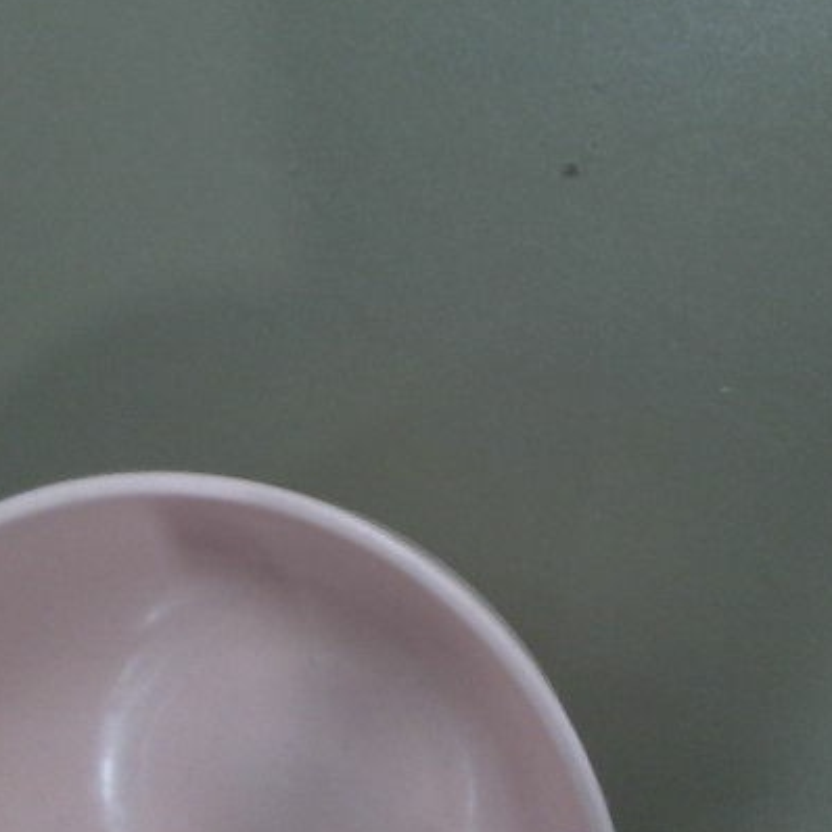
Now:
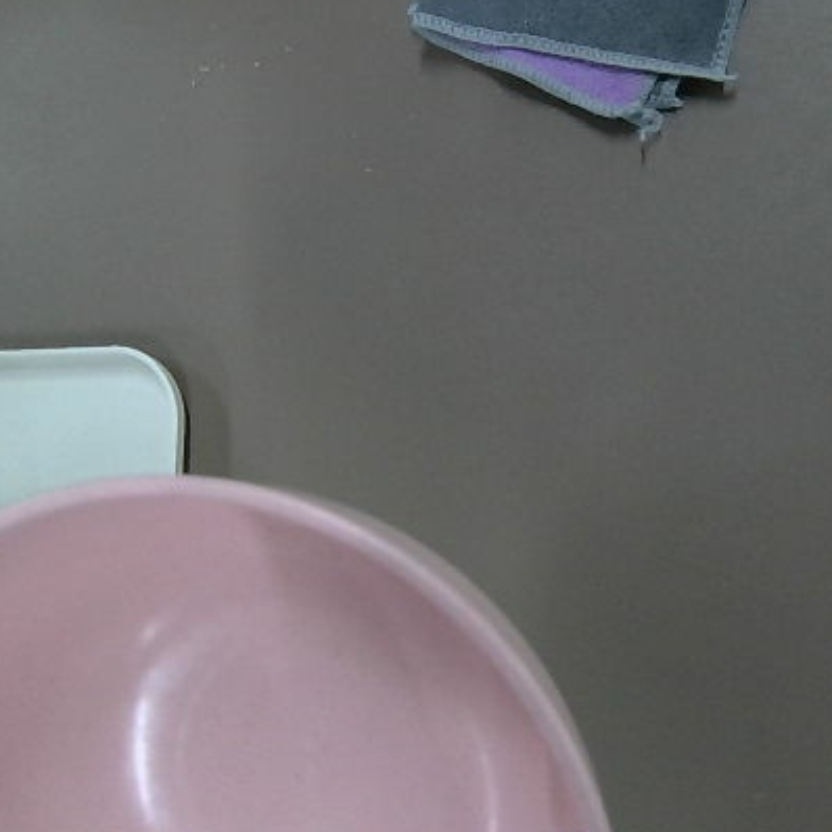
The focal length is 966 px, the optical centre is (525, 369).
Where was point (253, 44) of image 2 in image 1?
out of view
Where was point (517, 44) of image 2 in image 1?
out of view
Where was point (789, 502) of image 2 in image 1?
[436, 144]
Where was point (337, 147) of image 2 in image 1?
out of view
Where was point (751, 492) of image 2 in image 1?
[372, 117]
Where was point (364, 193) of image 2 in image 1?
out of view
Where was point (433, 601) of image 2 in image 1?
moved
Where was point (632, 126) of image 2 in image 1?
out of view
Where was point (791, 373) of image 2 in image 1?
out of view
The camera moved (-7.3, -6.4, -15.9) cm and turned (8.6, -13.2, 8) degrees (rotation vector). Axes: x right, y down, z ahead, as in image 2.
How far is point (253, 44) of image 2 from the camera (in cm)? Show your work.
In image 1: out of view, so can't triangulate
Depth by eye ≈ 44.0 cm
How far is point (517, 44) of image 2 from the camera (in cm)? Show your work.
In image 1: out of view, so can't triangulate
Depth by eye ≈ 39.1 cm
